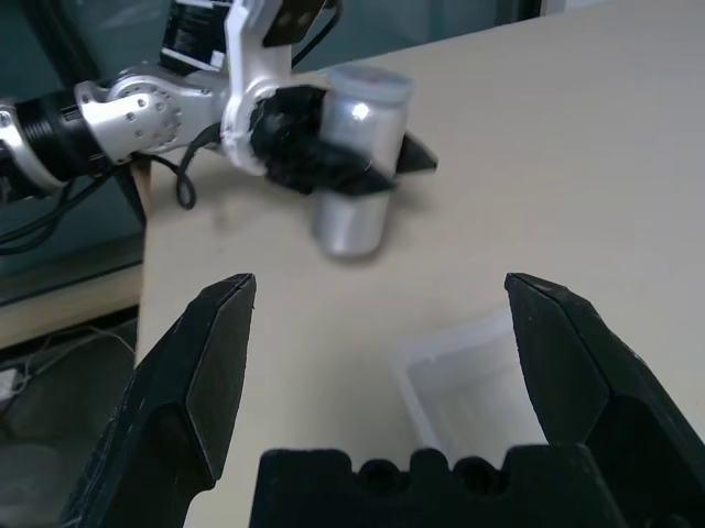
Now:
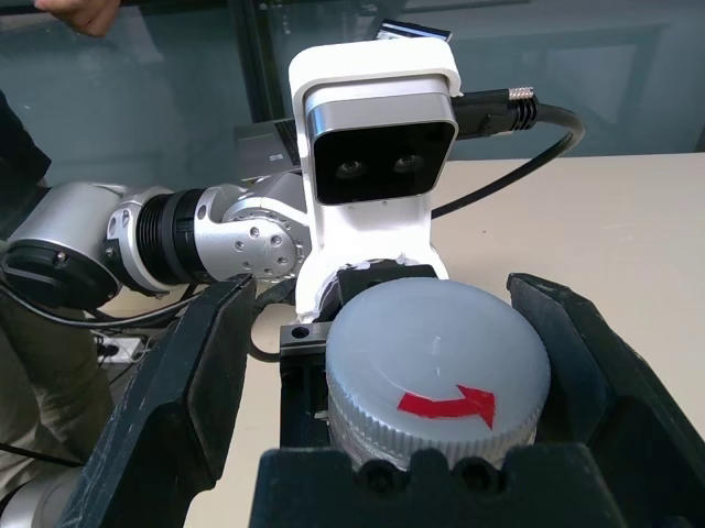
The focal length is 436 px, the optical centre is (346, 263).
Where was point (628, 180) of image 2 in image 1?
[433, 70]
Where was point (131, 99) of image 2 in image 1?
out of view
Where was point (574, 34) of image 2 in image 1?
out of view
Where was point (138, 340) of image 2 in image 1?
[13, 371]
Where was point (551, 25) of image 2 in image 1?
out of view
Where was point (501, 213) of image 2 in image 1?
hidden
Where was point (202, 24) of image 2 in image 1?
out of view
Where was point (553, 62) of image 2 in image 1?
out of view
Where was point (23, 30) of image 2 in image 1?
out of view
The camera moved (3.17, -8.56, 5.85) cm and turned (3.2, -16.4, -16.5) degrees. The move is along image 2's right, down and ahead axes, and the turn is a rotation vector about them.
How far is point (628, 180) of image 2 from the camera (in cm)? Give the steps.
Same point in image 1: (433, 70)
Lens distortion: small
Without the rotation = (433, 70) rotated by (-3.2, 16.4, 16.5) degrees = (625, 131)
Disparity in y = 131 - 180 = -49 px
Pixels from centre = 131 - 263 = -132 px
Depth = (focal length * move down - pixels from centre * move ahead) / disparity = (436 * (-8.56) - (-132) * 5.85) / (-49) = (-3732.16 - (-772.2)) / (-49) = -2959.96 / (-49) = 60.4 cm
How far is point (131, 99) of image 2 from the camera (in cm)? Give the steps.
Same point in image 1: out of view, so can't triangulate
Depth by eye ~ 116.3 cm
